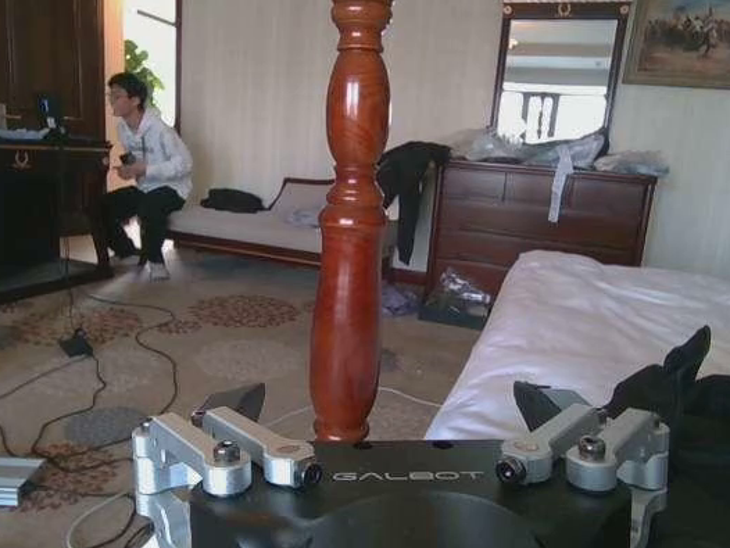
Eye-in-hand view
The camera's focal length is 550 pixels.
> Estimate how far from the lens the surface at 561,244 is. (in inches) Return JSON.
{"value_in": 120.7}
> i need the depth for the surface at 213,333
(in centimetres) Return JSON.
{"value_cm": 258.5}
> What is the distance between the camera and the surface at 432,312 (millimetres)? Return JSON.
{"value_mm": 3078}
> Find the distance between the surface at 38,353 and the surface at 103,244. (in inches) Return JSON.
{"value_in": 49.1}
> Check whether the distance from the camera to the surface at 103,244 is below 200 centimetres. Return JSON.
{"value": false}
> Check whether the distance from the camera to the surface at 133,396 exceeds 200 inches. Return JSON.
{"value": false}
